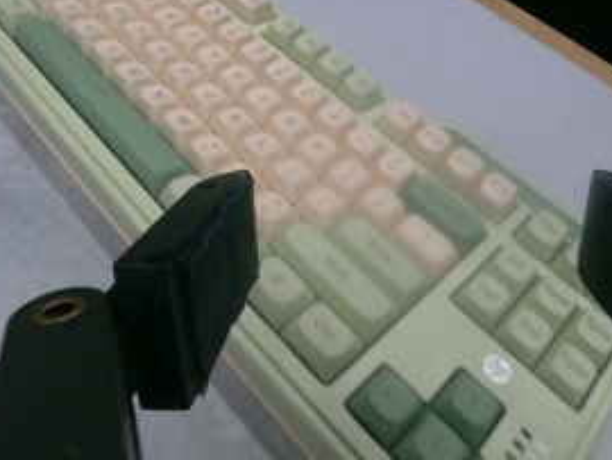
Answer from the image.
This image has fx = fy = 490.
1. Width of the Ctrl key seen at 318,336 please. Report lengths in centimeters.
2.1 centimeters
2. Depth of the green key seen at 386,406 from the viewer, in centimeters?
14.7 centimeters
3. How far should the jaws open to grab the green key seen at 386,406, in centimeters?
1.8 centimeters
